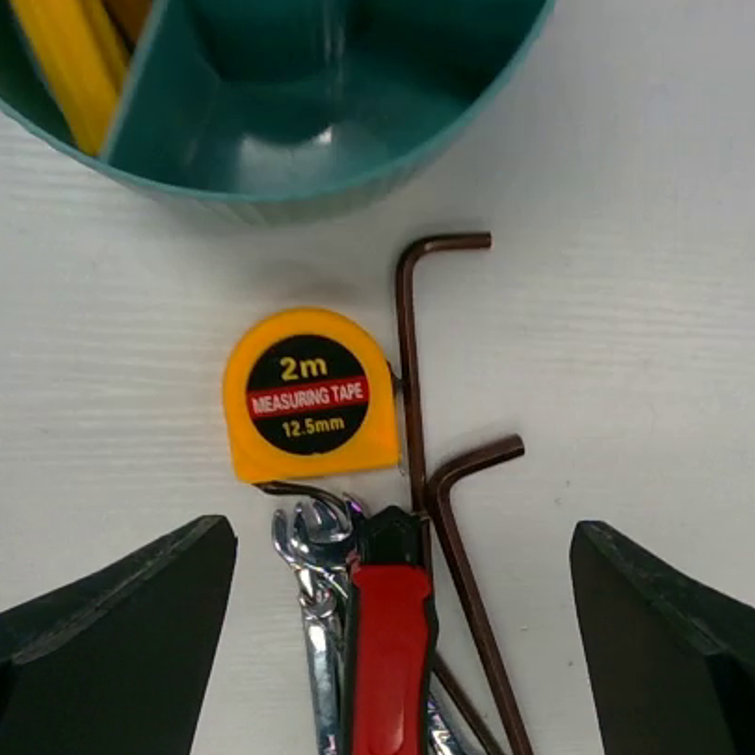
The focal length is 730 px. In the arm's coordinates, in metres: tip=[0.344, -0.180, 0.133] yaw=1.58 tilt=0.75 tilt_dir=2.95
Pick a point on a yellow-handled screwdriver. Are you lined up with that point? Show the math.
Yellow-handled screwdriver: at (66, 56)
Spot straight below the gripper: (360, 455)
Error right in the image ≈ -0.069 m
Error up in the image ≈ 0.101 m
Image right, in the arm's axes = (cos(yaw), sin(yaw)) = (cos(1.58), sin(1.58)) = (-0.009, 1.000)
Image up, in the arm's axes = (-sin(yaw), cos(yaw)) = (-1.000, -0.009)
Move = error right × image right + error up × image up = -0.069 × (-0.009, 1.000) + 0.101 × (-1.000, -0.009) = (-0.100, -0.070) m
New position = tip + move = (0.344, -0.180) + (-0.100, -0.070) = (0.244, -0.250) m
Length of the move = √((-0.100)² + (-0.070)²) = 0.122 m
Lined up (within 0.02 m)? 0.122 ≥ 0.02, so no
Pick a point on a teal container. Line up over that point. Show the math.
Teal container: at (307, 170)
Spot straight below the gripper: (360, 455)
Error right in the image ≈ -0.015 m
Error up in the image ≈ 0.096 m
Image right, in the arm's axes = (cos(yaw), sin(yaw)) = (cos(1.58), sin(1.58)) = (-0.009, 1.000)
Image up, in the arm's axes = (-sin(yaw), cos(yaw)) = (-1.000, -0.009)
Move = error right × image right + error up × image up = -0.015 × (-0.009, 1.000) + 0.096 × (-1.000, -0.009) = (-0.096, -0.016) m
New position = tip + move = (0.344, -0.180) + (-0.096, -0.016) = (0.248, -0.196) m
Length of the move = √((-0.096)² + (-0.016)²) = 0.097 m
Lined up before the move (within 0.02 m)? 0.097 ≥ 0.02, so no
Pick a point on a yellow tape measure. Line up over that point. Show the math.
Yellow tape measure: at (309, 395)
Spot straight below the gripper: (360, 455)
Error right in the image ≈ -0.017 m
Error up in the image ≈ 0.021 m
Image right, in the arm's axes = (cos(yaw), sin(yaw)) = (cos(1.58), sin(1.58)) = (-0.009, 1.000)
Image up, in the arm's axes = (-sin(yaw), cos(yaw)) = (-1.000, -0.009)
Move = error right × image right + error up × image up = -0.017 × (-0.009, 1.000) + 0.021 × (-1.000, -0.009) = (-0.021, -0.017) m
New position = tip + move = (0.344, -0.180) + (-0.021, -0.017) = (0.323, -0.197) m
Length of the move = √((-0.021)² + (-0.017)²) = 0.027 m
Lined up before the move (within 0.02 m)? 0.027 ≥ 0.02, so no
